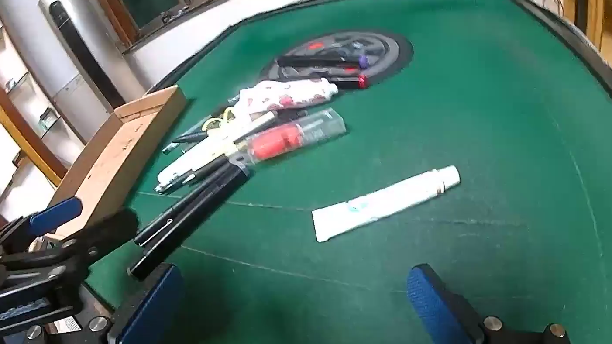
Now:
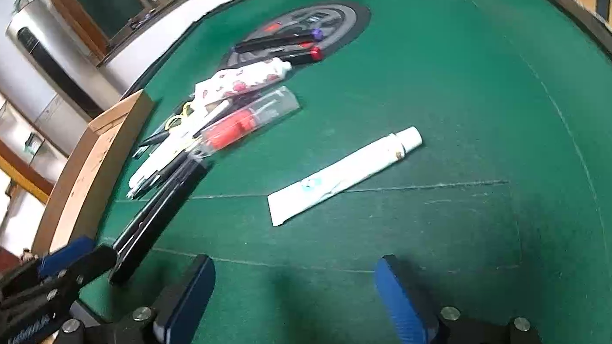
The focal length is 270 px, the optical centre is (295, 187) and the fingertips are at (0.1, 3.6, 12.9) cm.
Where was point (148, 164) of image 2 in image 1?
[181, 161]
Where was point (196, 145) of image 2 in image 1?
[237, 151]
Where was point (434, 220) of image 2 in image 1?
[464, 252]
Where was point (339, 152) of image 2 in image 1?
[383, 180]
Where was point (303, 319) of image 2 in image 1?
[343, 333]
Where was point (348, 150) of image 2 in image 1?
[391, 179]
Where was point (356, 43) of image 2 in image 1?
[399, 77]
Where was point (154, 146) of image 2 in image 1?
[189, 145]
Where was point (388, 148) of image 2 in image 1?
[430, 183]
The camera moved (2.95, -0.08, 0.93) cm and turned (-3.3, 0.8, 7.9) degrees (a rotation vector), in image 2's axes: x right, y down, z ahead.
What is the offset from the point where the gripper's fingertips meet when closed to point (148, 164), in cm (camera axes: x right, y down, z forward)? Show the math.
Match in image 1: (181, 161)
Lens distortion: too large to triangulate
Estimated depth ≈ 26.2 cm
Right of the camera ≈ -16.0 cm
Down from the camera ≈ -2.5 cm
Offset = (right, down, depth) − fingertips = (-16.0, -2.5, 26.2) − (0.1, 3.6, 12.9) = (-16.1, -6.1, 13.3) cm
Would the fingertips close on that exact spot? no
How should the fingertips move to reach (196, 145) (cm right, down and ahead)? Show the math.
Match in image 1: (237, 151)
Lens distortion: too large to triangulate
Estimated depth ≈ 24.8 cm
Right of the camera ≈ -9.6 cm
Down from the camera ≈ -4.1 cm
Offset = (right, down, depth) − fingertips = (-9.6, -4.1, 24.8) − (0.1, 3.6, 12.9) = (-9.7, -7.7, 11.9) cm
Would the fingertips close on that exact spot? no
